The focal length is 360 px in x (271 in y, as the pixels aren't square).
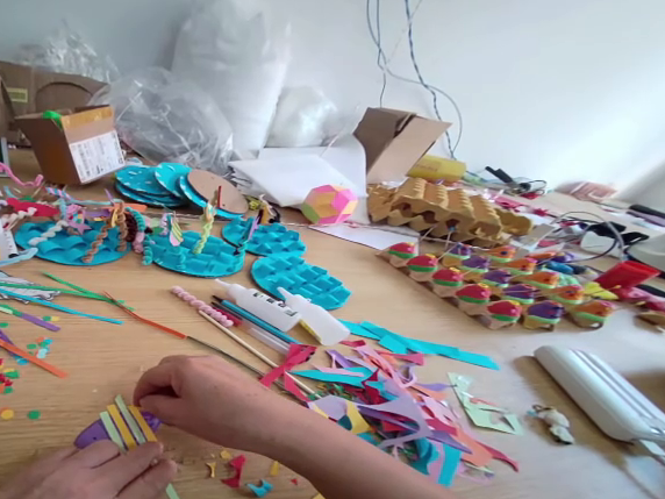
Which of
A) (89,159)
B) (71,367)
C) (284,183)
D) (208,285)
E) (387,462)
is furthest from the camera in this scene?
(284,183)

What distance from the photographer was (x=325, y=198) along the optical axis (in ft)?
2.44

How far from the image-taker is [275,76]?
0.92 metres

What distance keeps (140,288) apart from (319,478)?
0.30 meters

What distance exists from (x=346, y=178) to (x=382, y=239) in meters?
0.23

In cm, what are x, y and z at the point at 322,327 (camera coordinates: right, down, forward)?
(-0.7, 11.2, 42.1)

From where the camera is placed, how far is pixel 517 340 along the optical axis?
2.016 feet

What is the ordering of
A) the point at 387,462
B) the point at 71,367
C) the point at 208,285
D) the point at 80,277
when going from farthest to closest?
the point at 208,285 → the point at 80,277 → the point at 71,367 → the point at 387,462

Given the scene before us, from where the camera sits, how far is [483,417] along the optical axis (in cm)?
41.3

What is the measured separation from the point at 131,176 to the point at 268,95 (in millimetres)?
459

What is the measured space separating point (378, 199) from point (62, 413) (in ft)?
2.79

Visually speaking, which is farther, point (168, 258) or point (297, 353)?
point (168, 258)

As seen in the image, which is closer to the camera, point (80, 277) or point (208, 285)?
point (80, 277)

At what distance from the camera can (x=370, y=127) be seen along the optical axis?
1.13 meters

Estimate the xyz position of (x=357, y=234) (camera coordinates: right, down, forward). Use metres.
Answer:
(0.041, -0.036, 0.809)

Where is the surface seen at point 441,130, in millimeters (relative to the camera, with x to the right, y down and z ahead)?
(259, -416, 1315)

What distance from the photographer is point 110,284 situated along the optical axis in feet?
1.19

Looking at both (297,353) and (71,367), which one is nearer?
(71,367)

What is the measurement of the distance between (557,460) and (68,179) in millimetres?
778

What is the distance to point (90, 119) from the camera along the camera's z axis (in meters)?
0.54

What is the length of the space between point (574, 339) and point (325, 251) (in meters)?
0.39

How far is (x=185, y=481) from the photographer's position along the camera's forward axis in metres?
0.20

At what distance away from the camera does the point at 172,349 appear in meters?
0.31
